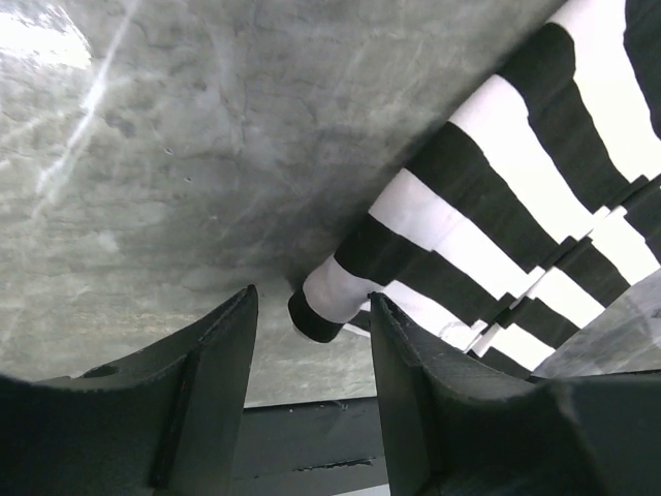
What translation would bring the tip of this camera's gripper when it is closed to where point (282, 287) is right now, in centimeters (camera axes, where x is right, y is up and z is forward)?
(-1.3, 0.2, 1.7)

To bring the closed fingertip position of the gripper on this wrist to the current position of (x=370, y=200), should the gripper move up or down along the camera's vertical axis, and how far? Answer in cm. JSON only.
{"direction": "up", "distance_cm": 3.6}

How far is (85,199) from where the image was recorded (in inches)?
4.73

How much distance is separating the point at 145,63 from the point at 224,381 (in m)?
0.084

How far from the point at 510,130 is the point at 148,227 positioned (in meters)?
0.126

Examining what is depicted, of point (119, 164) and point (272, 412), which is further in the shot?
point (272, 412)

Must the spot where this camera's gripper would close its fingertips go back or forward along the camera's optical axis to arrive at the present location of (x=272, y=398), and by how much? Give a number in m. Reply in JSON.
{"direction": "forward", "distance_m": 0.066}

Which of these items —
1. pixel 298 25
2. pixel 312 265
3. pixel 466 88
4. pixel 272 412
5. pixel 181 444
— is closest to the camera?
pixel 181 444

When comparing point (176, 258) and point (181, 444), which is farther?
point (176, 258)

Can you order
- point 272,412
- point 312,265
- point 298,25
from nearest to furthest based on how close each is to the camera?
point 298,25 → point 312,265 → point 272,412

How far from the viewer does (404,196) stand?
5.55 inches

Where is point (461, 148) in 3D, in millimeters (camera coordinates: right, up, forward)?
(44, 34, 133)

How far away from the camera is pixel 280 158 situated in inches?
5.13

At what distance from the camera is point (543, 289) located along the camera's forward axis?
0.695 ft

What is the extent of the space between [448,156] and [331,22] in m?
0.056

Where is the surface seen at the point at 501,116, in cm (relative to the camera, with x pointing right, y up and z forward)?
(5.6, 4.4, 13.1)

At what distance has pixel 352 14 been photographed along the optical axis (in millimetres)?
110

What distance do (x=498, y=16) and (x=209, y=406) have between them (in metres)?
0.136

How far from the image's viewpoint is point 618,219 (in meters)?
0.192

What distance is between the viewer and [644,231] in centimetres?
20.5

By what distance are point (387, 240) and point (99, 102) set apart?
3.88 inches

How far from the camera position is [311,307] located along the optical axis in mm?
155

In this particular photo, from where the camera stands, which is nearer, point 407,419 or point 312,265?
point 407,419

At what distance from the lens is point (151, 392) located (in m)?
0.063

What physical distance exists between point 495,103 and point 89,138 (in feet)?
0.398

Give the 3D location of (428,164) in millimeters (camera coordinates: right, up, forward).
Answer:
(33, 29, 136)

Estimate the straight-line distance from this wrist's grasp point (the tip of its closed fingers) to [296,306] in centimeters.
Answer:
1.2
